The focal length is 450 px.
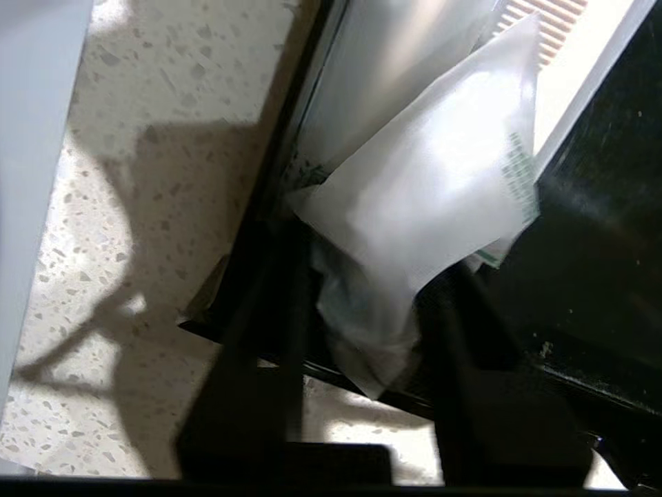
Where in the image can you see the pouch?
(434, 186)

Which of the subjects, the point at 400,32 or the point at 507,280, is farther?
the point at 507,280

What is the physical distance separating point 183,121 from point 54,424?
0.425 feet

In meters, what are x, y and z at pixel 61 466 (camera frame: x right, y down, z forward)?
(-0.109, 0.089, 0.178)

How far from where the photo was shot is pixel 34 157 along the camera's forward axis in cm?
14.3

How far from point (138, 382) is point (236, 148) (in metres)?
0.095

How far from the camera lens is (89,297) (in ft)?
0.509

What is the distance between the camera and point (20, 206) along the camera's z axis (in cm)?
14.9

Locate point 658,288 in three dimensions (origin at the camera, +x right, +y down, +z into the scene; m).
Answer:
(0.108, 0.013, 0.148)

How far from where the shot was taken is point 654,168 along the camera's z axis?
0.137 meters

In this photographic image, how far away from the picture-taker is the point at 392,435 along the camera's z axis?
171 mm

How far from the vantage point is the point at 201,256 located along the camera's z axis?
0.150 metres

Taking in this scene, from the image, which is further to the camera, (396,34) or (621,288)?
(621,288)

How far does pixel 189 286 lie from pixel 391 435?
0.310 feet

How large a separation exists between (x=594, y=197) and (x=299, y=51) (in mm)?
101

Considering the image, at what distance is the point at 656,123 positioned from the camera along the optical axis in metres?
0.133

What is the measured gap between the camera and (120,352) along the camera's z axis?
6.37 inches
